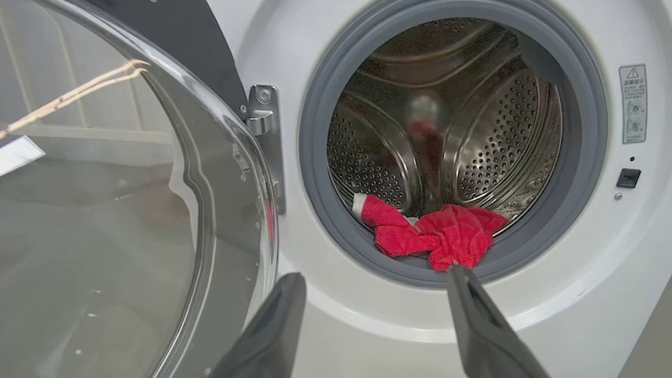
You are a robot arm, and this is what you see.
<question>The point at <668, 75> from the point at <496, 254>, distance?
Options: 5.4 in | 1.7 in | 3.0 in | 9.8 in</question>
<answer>9.8 in</answer>
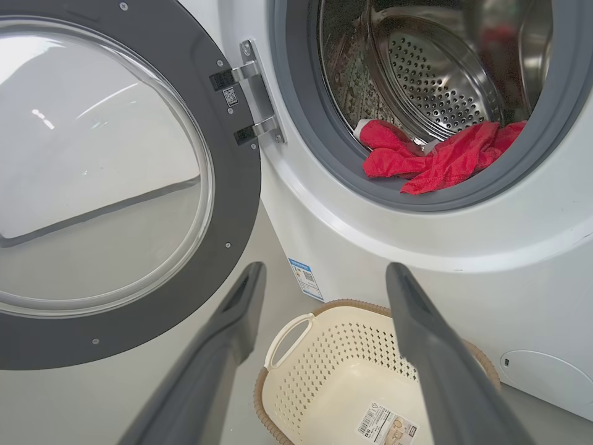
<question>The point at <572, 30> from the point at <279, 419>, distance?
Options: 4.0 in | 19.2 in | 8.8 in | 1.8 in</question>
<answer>19.2 in</answer>
